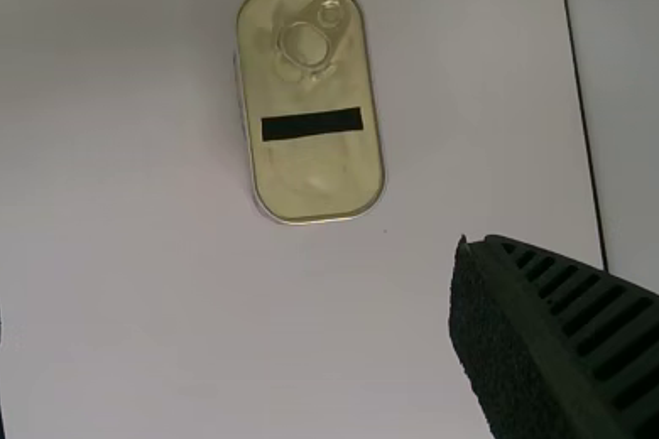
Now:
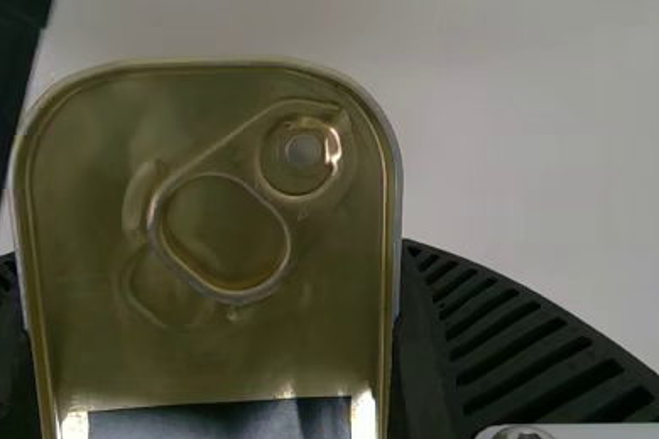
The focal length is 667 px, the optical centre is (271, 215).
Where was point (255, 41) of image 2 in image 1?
out of view
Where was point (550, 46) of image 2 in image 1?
out of view
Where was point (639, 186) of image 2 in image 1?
out of view
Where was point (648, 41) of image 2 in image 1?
out of view
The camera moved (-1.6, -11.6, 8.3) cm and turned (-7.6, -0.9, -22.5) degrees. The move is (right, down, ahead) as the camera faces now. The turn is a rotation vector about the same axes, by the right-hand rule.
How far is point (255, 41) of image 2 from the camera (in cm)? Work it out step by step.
Same point in image 1: out of view, so can't triangulate
Estimated depth ≈ 22.0 cm
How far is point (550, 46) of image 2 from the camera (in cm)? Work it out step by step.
Same point in image 1: out of view, so can't triangulate
Estimated depth ≈ 22.5 cm
